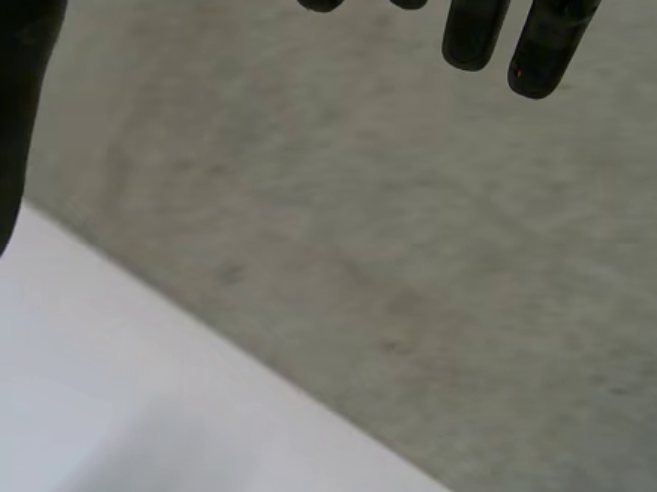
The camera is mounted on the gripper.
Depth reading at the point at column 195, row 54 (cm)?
64.3

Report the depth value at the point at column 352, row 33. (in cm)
62.0

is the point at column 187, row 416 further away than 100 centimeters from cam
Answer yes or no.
no

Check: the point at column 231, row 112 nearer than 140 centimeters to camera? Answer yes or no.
yes

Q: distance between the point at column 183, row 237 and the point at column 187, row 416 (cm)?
22.7

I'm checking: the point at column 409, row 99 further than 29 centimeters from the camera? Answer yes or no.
yes

